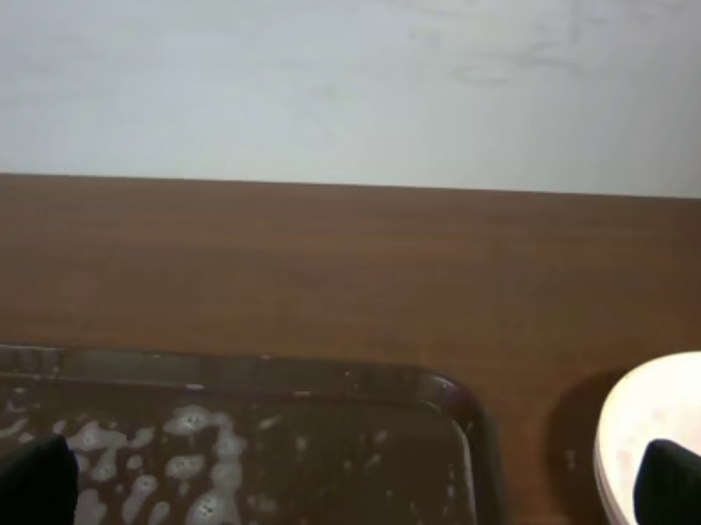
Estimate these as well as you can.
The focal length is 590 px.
In this image, the depth of the surface at (215,192) is roughly 608 millimeters.
distance from the surface at (215,192) to the surface at (503,27) is roughly 323 millimeters
Of the surface at (362,439) and the surface at (494,264), the one sitting further away is the surface at (494,264).
The surface at (651,284) lies at roughly 458 millimeters from the camera.
Along the camera's viewing axis, the surface at (503,27) is 535 millimeters out.
The camera's distance to the surface at (483,80) comes out to 560 millimeters.
The camera depth at the surface at (18,80) is 599 millimeters.
